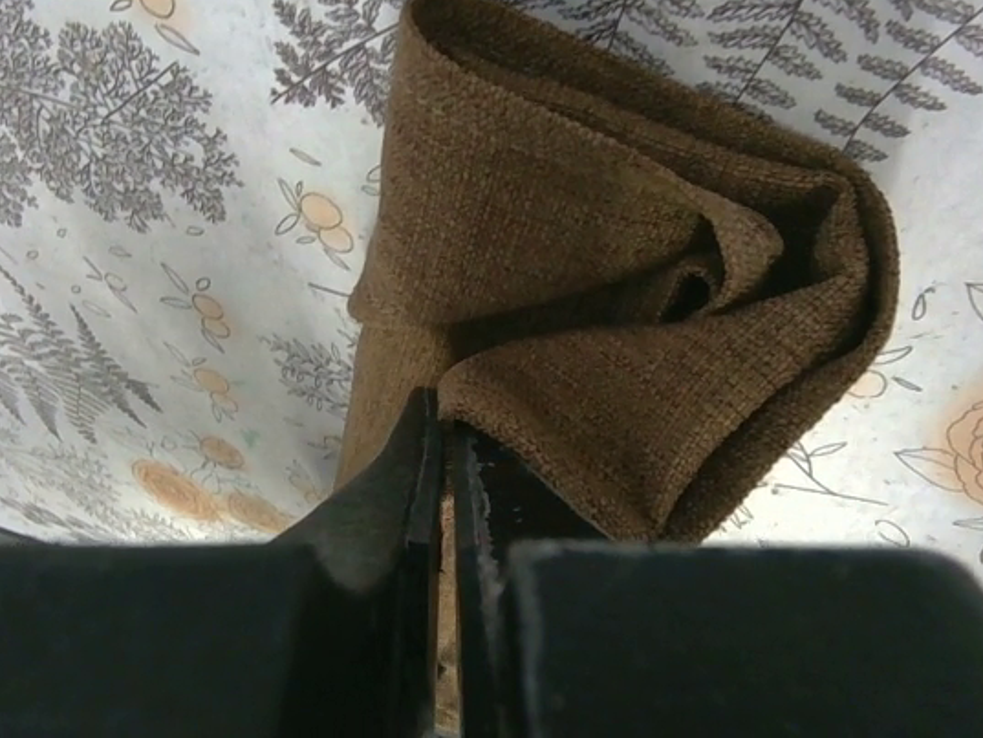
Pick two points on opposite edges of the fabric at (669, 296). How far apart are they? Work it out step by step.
Physical size ≈ 8.5 cm
Opposite edges: (378, 224), (879, 348)
Size in the image = √((879 - 378)² + (348 - 224)²) = 516 px
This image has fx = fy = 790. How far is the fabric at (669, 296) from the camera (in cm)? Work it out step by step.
Distance from the camera = focal length × physical size / size in the image = 790 × 8.5 / 516 = 13.0 cm
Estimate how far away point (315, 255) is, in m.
0.185
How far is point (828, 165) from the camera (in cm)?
12.1
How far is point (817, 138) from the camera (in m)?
0.121
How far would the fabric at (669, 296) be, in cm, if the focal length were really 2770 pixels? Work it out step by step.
Distance from the camera = focal length × physical size / size in the image = 2770 × 8.5 / 516 = 45.6 cm
